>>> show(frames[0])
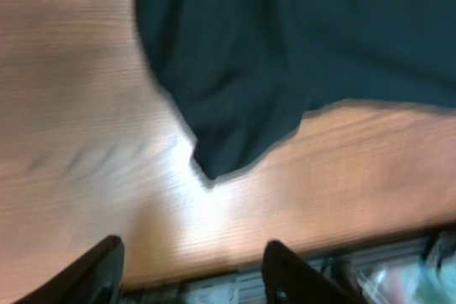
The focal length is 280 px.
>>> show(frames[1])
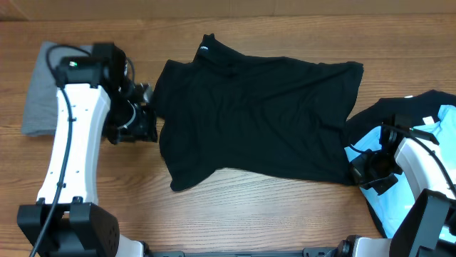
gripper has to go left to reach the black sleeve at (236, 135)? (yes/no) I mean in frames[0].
no

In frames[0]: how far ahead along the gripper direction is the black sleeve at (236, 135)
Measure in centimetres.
About 20.6 cm.

